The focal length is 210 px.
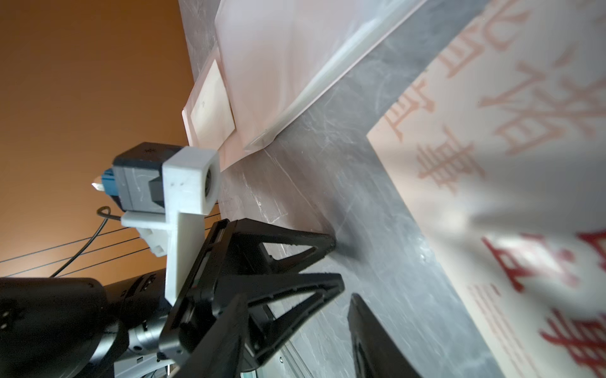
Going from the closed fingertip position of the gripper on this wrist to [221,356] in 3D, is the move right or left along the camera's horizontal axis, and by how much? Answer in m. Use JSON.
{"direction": "left", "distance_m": 0.024}

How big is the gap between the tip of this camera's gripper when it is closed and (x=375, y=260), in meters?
0.070

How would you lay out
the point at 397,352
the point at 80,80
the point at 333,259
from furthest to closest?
the point at 80,80 > the point at 333,259 > the point at 397,352

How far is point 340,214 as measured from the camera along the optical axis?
0.163m

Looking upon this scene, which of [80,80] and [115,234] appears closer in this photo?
[80,80]

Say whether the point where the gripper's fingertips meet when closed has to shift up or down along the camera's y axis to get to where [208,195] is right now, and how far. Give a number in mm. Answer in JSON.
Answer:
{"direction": "up", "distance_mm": 45}

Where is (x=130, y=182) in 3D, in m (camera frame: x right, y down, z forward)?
(-0.086, -0.001, 0.110)

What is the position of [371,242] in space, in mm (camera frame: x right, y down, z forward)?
(50, 36, 141)

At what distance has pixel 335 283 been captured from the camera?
0.142m

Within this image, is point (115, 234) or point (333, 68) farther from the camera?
point (115, 234)

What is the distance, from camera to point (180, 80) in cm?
61.9

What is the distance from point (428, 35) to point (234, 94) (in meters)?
0.195

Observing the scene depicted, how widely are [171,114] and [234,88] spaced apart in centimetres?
49.7

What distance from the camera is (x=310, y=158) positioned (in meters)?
0.183

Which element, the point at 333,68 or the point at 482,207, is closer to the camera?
the point at 482,207

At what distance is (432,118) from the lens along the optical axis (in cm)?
9.4

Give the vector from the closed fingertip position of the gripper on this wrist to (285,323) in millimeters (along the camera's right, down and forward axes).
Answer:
(-8, 39, 52)

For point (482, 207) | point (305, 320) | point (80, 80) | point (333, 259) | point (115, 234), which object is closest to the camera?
point (482, 207)

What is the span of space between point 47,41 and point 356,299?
31.38 inches

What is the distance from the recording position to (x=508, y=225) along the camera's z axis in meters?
0.079

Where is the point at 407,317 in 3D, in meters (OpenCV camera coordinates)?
(0.067, 0.075, 0.128)

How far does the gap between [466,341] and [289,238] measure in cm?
11.6

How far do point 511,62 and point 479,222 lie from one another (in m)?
0.055

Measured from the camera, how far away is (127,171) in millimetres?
108

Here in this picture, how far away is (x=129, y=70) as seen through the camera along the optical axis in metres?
0.562

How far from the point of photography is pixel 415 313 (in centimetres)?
12.2

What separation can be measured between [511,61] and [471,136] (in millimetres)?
25
